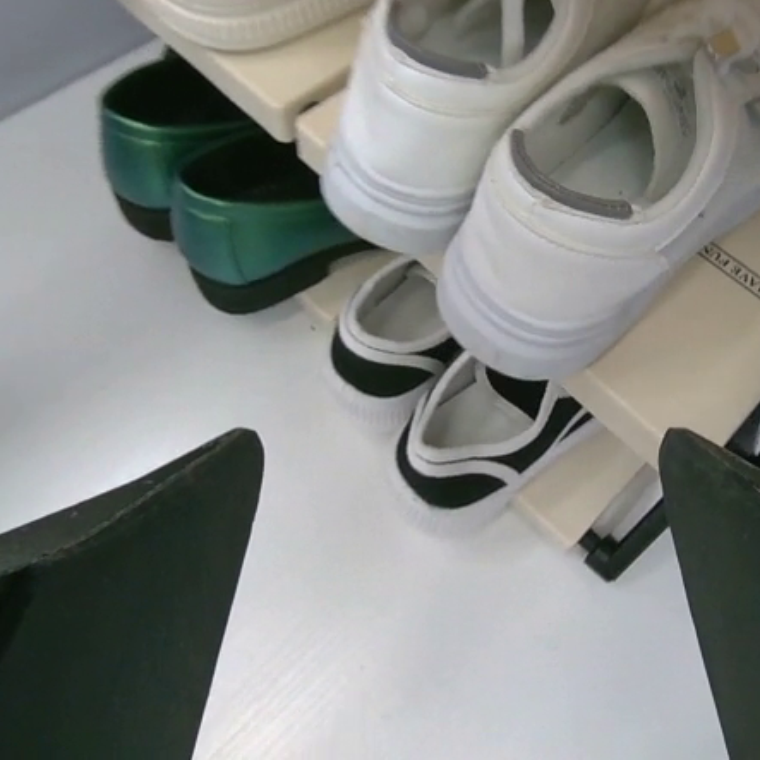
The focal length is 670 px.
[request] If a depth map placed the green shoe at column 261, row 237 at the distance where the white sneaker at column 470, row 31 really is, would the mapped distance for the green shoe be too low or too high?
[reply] too low
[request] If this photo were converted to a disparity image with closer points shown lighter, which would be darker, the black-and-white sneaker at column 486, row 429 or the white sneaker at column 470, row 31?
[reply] the black-and-white sneaker
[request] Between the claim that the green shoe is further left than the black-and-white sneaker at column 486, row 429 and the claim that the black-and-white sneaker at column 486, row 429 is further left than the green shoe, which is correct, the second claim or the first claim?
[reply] the first claim
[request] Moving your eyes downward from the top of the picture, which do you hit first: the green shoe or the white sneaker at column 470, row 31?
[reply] the white sneaker
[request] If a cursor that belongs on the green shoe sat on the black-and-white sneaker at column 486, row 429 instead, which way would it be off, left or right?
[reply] right
